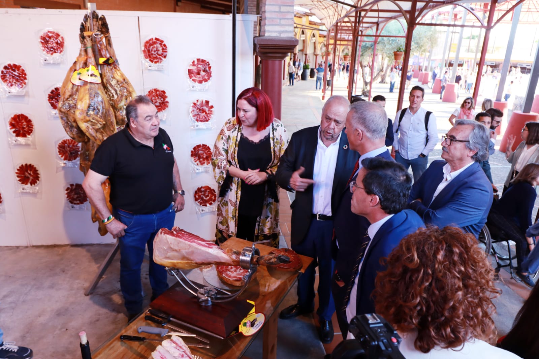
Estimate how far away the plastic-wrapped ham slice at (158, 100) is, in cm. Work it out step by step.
Edges: (151, 88), (166, 109)
Physical size ≈ 27.4 cm
Apparent size = sqrt((166 - 151)^2 + (109 - 88)^2) = 26 px
Focal length ≈ 350 px
Distance = focal length * physical size / apparent size = 350 * 27.4 / 26 = 368.8 cm
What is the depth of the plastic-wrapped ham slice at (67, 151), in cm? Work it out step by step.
Edges: (57, 150), (80, 150)
Physical size ≈ 25.8 cm
Apparent size = 80 - 57 = 23 px
Distance = focal length * physical size / apparent size = 350 * 25.8 / 23 = 392.6 cm
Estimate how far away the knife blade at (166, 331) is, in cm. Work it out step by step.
Edges: (137, 328), (194, 336)
Physical size ≈ 26.5 cm
Apparent size = sqrt((194 - 137)^2 + (336 - 328)^2) = 58 px
Distance = focal length * physical size / apparent size = 350 * 26.5 / 58 = 159.9 cm
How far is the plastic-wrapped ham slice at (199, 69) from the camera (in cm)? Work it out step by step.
Edges: (199, 58), (199, 83)
Physical size ≈ 28.1 cm
Apparent size = 83 - 58 = 25 px
Distance = focal length * physical size / apparent size = 350 * 28.1 / 25 = 393.4 cm
